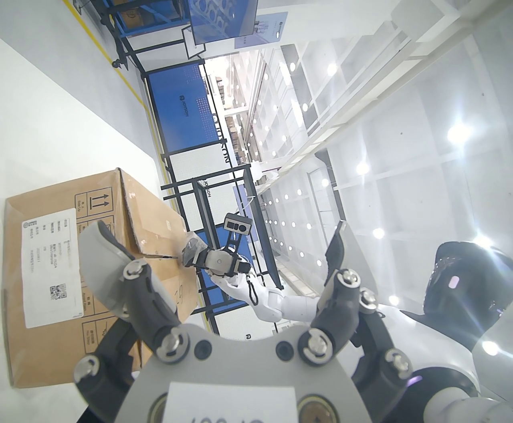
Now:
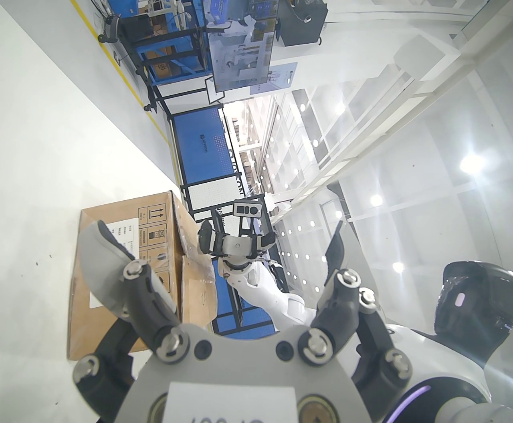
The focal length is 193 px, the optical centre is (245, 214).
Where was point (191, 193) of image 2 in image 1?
[173, 162]
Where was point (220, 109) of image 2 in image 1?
[201, 66]
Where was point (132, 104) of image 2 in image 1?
[98, 60]
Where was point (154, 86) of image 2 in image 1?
[124, 38]
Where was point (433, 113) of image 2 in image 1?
[427, 78]
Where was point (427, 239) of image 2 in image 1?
[408, 207]
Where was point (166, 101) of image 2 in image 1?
[138, 55]
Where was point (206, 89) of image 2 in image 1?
[183, 40]
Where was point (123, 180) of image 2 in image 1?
[70, 153]
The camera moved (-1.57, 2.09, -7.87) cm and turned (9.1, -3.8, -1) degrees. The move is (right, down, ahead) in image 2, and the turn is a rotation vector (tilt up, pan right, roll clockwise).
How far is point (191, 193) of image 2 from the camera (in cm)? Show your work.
Same point in image 1: (173, 162)
Lens distortion: small
Without the rotation = (173, 162) rotated by (-9.1, 3.8, 1) degrees = (190, 193)
Parallax in x = 190 - 191 = -1 px, too small to triangulate
Estimated depth ≈ 350.7 cm
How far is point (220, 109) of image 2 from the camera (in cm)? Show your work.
Same point in image 1: (201, 66)
Lens distortion: too large to triangulate
Estimated depth ≈ 375.9 cm
